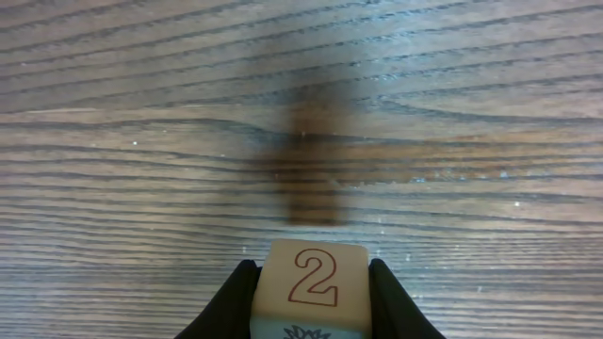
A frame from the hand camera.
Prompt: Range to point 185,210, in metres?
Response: I'd say 0.135 metres.

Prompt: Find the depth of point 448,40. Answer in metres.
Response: Looks like 0.111 metres.

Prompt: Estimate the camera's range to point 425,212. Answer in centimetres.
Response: Approximately 12.8 centimetres.

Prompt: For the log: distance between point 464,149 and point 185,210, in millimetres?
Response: Close to 119 millimetres.

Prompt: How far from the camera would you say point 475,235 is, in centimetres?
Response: Roughly 12.9 centimetres.

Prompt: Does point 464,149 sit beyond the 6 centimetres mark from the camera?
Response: Yes.

